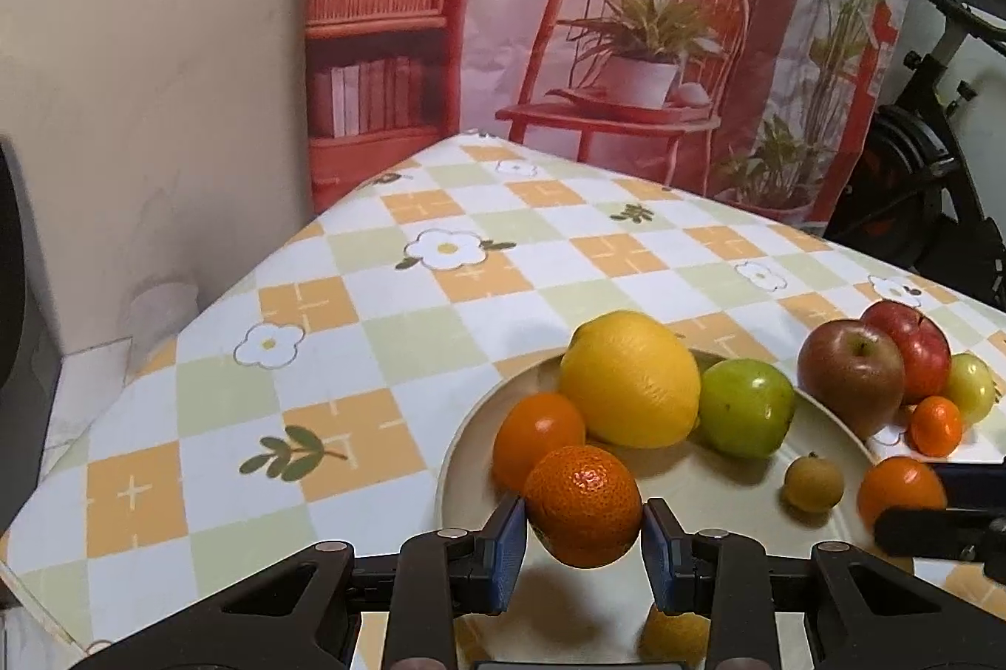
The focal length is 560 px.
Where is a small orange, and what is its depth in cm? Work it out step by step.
Location: (581, 494)
Edge pixels: (555, 450), (613, 560)
Size in the image = √((613 − 555)² + (560 − 450)²) = 124 px
Actual size ≈ 3.5 cm
Depth = focal length × actual size ÷ size in the image = 560 × 3.5 ÷ 124 = 15.8 cm
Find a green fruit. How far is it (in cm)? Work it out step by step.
Location: (749, 401)
Edge pixels: (742, 456), (751, 359)
Size in the image = √((751 − 742)² + (456 − 359)²) = 97 px
Actual size ≈ 4.4 cm
Depth = focal length × actual size ÷ size in the image = 560 × 4.4 ÷ 97 = 25.4 cm
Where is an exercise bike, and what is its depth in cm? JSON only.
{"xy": [888, 214], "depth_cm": 126.1}
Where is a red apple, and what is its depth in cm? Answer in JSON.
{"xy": [922, 344], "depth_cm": 28.4}
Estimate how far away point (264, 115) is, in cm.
79.2
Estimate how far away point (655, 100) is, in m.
0.869
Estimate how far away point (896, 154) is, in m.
1.174
